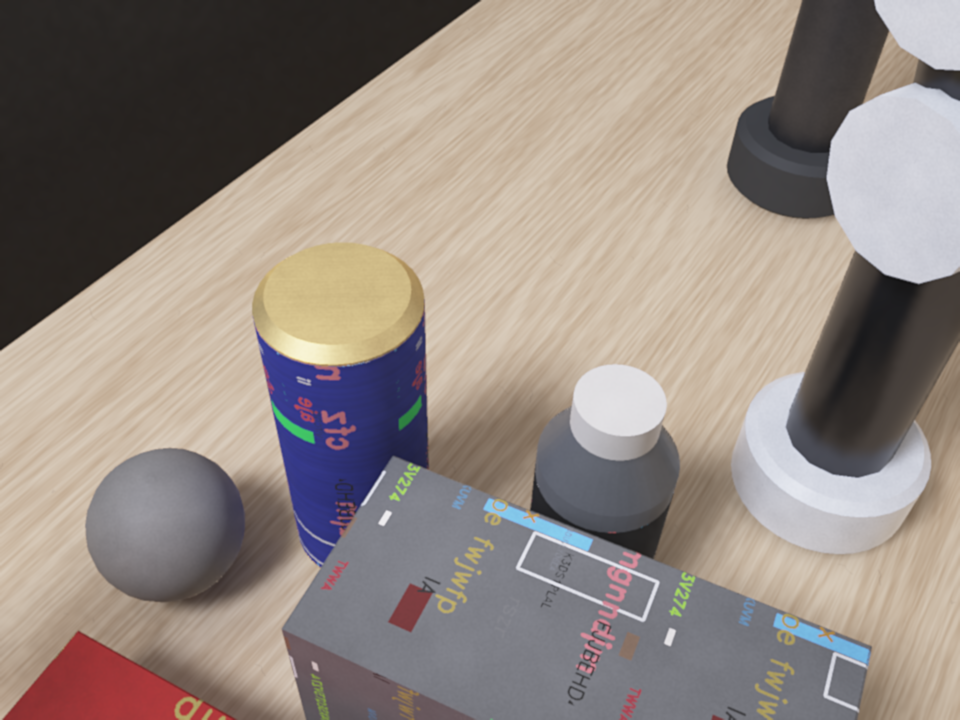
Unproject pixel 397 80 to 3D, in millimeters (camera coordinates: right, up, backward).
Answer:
(-52, 176, -620)

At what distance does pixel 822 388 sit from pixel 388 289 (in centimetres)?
16.8

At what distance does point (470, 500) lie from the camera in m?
0.299

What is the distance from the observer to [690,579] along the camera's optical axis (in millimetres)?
283

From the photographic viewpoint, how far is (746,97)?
0.617m

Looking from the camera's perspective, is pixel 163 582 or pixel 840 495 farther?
pixel 840 495

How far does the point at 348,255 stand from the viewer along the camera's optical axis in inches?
12.31

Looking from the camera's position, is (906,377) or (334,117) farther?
(334,117)

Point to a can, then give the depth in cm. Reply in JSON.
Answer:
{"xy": [342, 378], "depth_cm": 29.2}

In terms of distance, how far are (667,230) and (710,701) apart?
0.317 meters

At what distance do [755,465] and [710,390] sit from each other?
0.069 metres

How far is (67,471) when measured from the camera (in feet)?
1.366

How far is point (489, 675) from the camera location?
0.263m

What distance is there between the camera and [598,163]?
568 mm

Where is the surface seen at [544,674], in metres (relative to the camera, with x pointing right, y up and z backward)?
(0.017, -0.084, -0.263)

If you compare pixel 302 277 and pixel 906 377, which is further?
pixel 906 377

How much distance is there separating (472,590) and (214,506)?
0.389 feet

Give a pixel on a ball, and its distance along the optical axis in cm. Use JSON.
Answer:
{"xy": [165, 525], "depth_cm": 34.1}

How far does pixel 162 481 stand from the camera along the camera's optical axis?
34.7cm
